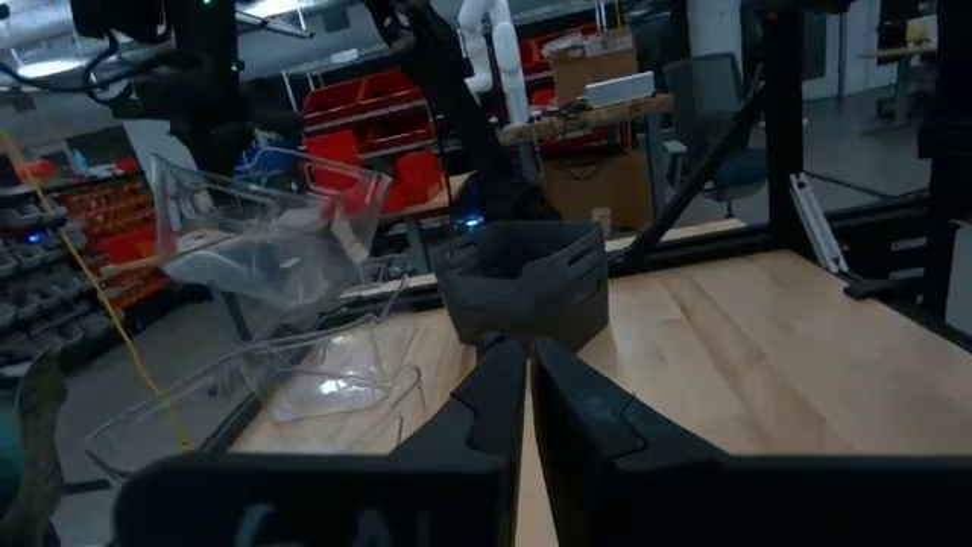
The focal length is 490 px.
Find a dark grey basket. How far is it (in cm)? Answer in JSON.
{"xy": [497, 301], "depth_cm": 56.1}
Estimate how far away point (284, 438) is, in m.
0.532
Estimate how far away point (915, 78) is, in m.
4.435
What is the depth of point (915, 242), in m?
0.712
